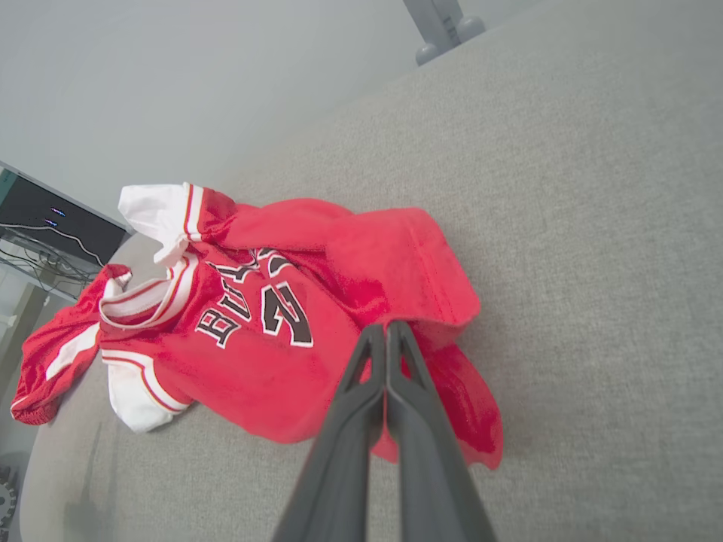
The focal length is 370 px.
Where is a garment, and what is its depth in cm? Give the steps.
Location: (230, 336)
Endpoints: (256, 434), (279, 202)
Size in pixels = √((279 - 256)² + (434 - 202)²) = 233 px
True size ≈ 15.3 cm
Depth = focal length · true size / size in pixels = 370 · 15.3 / 233 = 24.3 cm
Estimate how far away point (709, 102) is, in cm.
18.3
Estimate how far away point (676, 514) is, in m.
0.129
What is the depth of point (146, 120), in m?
0.702
